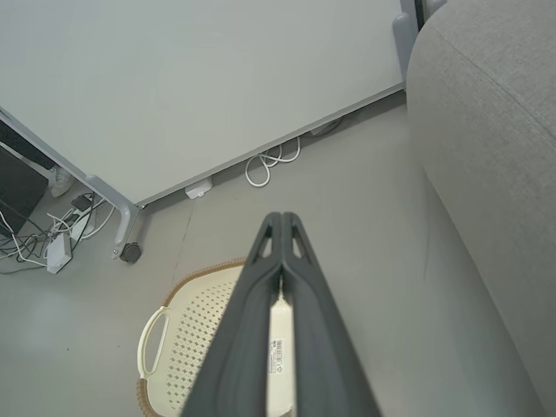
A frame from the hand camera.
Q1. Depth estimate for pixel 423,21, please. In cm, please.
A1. Roughly 62.3 cm.

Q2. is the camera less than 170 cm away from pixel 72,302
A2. Yes.

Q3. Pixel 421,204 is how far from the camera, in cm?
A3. Roughly 57.7 cm.

